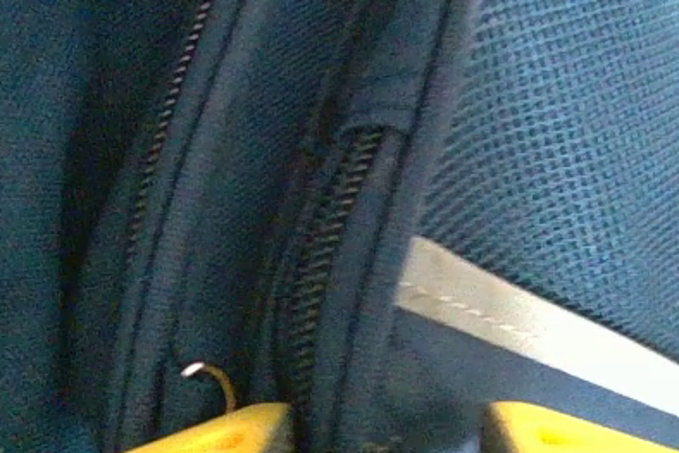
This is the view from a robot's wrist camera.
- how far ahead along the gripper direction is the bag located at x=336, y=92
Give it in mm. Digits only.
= 21
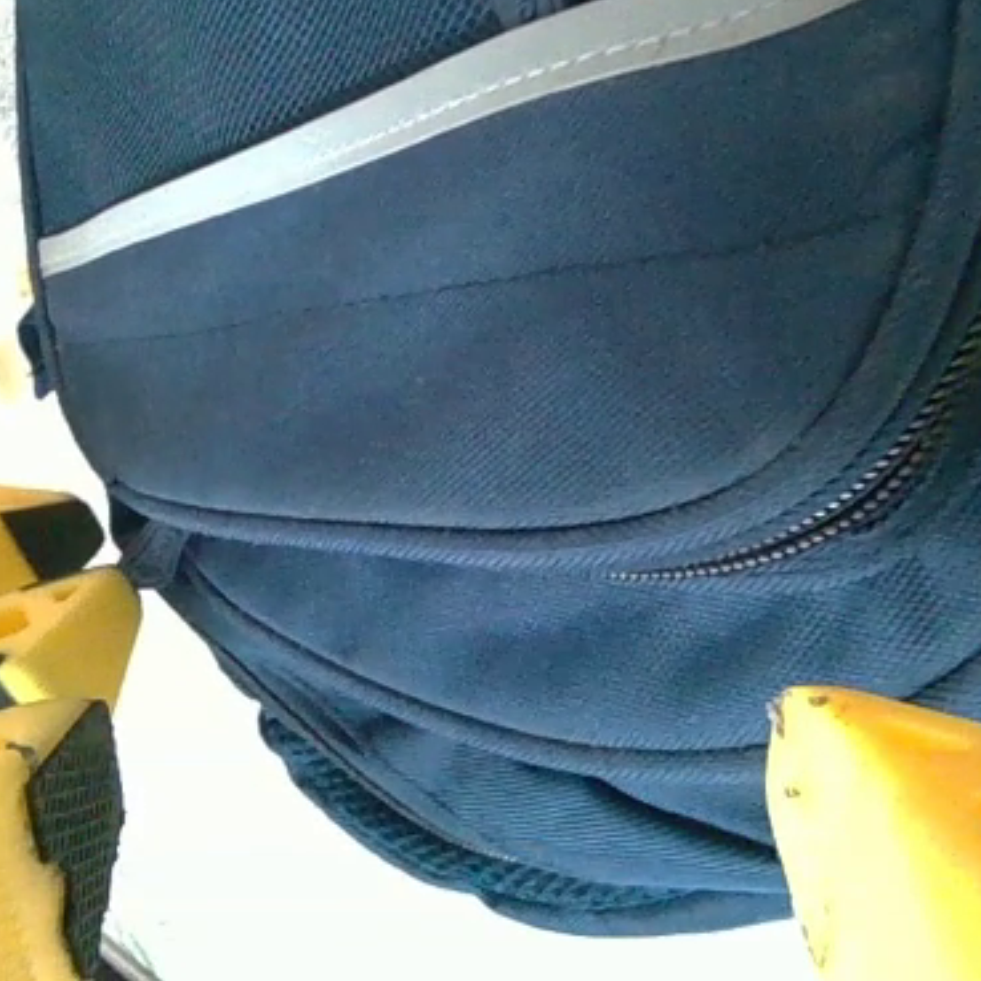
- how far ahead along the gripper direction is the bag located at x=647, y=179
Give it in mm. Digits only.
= 60
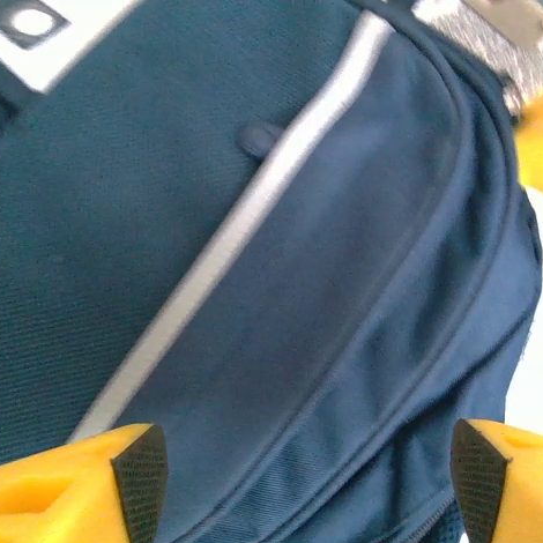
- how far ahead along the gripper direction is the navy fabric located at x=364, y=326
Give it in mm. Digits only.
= 70
